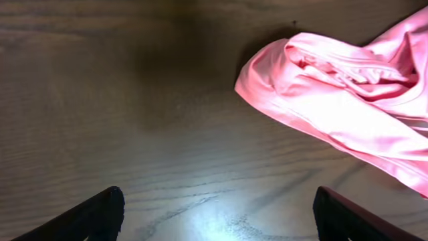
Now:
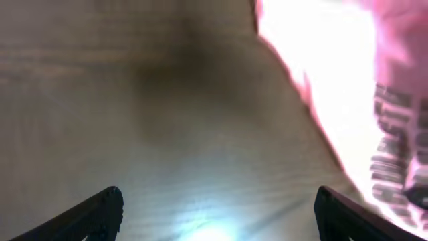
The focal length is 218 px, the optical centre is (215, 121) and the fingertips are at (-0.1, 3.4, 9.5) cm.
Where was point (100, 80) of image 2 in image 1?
[100, 51]
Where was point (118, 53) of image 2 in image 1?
[117, 20]
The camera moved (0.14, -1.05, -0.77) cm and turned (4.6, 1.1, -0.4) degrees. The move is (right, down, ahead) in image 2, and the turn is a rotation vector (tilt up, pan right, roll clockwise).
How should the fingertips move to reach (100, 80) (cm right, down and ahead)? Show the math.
In image 1: (100, 51)
Lens distortion: small
Without the rotation = (100, 51) rotated by (-4.6, -1.1, 0.4) degrees = (98, 68)
Shift in y = 68 - 80 = -12 px
Pixels from centre = 68 - 121 = -53 px
Depth = (focal length × move down - pixels from centre × move ahead) / shift = (218 × (-1.05) - (-53) × (-0.77)) / (-12) = (-228.9 - 40.81) / (-12) = -269.71 / (-12) = 22.5 cm
Right of the camera = (x - centre x) × depth / focal length = (100 - 215) × 22.5 / 218 = -11.9 cm
Down from the camera = (y - centre y) × depth / focal length = (80 - 121) × 22.5 / 218 = -4.2 cm
Offset = (right, down, depth) - fingertips = (-11.9, -4.2, 22.5) - (-0.1, 3.4, 9.5) = (-11.8, -7.6, 13.0) cm
Would closing now pinch that exact spot? no
